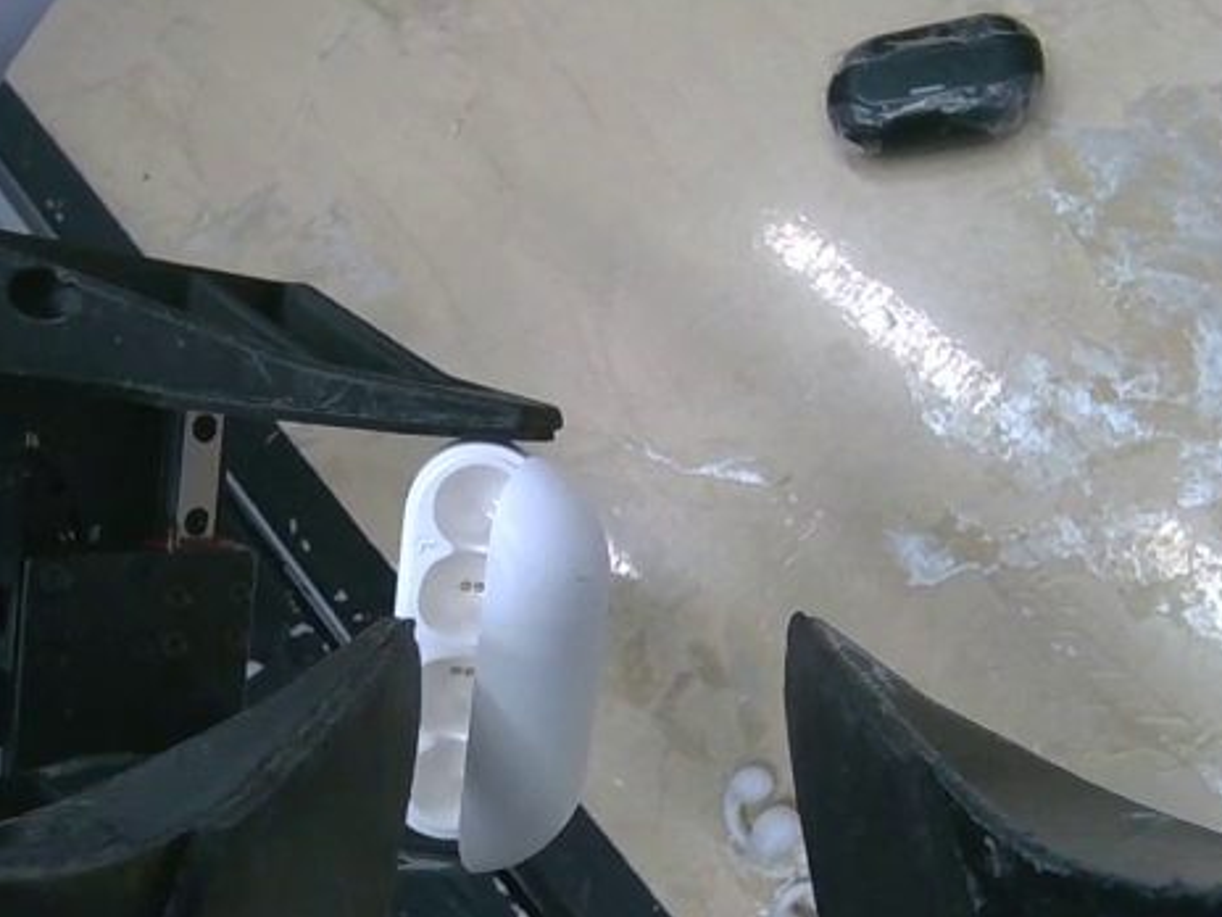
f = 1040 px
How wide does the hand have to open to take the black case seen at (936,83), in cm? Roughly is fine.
roughly 4 cm
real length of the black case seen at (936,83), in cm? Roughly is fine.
roughly 7 cm
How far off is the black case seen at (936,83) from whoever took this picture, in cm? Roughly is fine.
roughly 32 cm
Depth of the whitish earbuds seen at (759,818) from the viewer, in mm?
roughly 320 mm
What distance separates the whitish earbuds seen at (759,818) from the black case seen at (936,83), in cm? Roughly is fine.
roughly 23 cm
